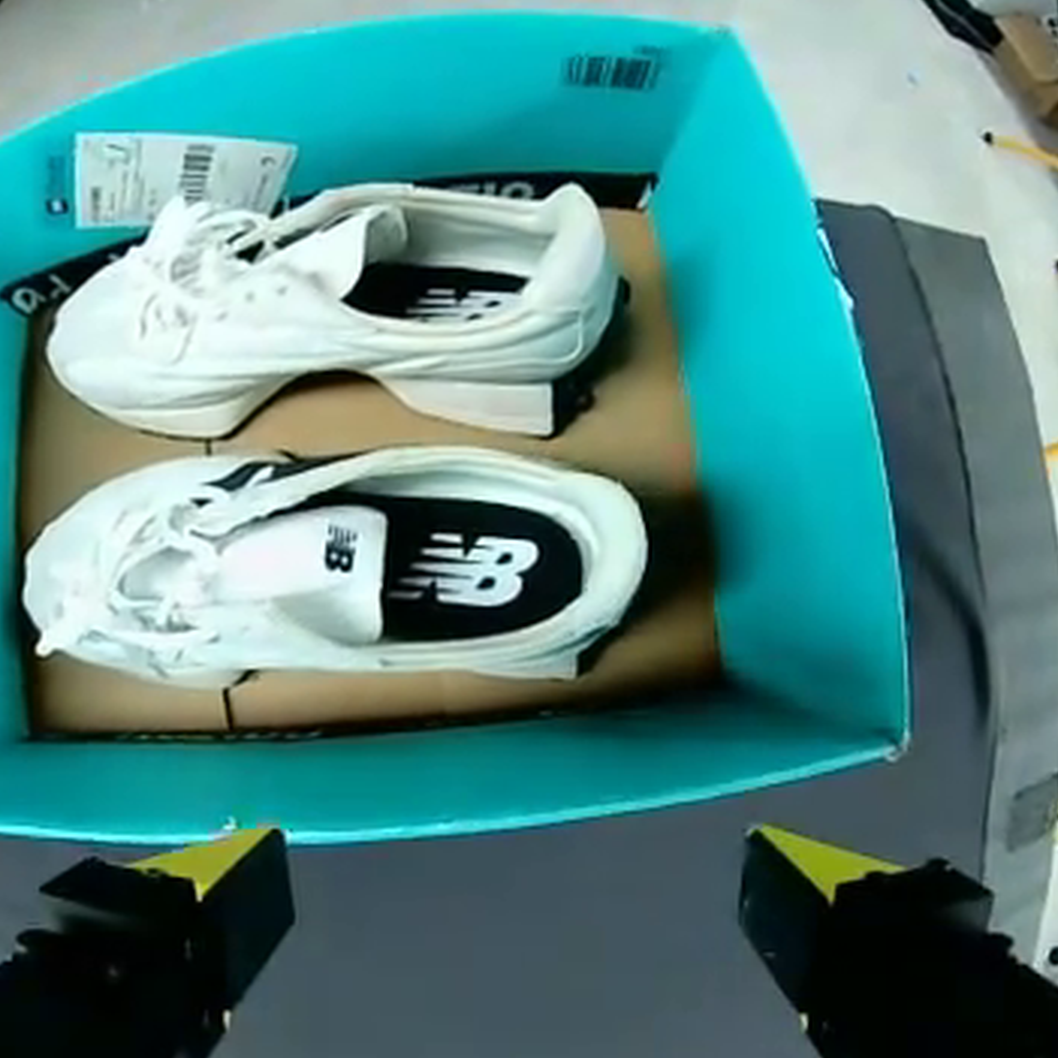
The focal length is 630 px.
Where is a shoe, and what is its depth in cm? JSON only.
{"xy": [402, 559], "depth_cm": 26.0}
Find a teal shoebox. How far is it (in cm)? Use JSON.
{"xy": [429, 97], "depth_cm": 20.5}
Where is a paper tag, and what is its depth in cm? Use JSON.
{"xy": [128, 173], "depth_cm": 20.2}
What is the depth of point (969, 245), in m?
0.337
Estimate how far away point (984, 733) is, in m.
0.329
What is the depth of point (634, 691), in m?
0.303
